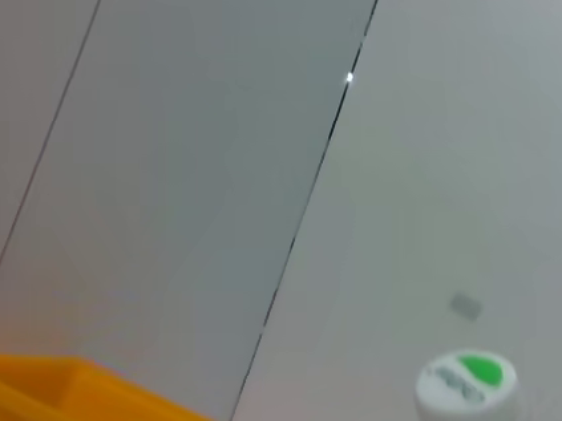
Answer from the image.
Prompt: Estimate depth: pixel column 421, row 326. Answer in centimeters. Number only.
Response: 82.0

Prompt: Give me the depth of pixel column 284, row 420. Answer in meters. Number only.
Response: 0.852

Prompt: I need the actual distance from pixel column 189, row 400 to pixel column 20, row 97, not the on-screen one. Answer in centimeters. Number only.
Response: 39.7

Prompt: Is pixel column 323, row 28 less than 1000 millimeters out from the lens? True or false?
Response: true

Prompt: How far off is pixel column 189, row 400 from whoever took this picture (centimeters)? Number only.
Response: 79.4

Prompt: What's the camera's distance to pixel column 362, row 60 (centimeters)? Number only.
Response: 90.2

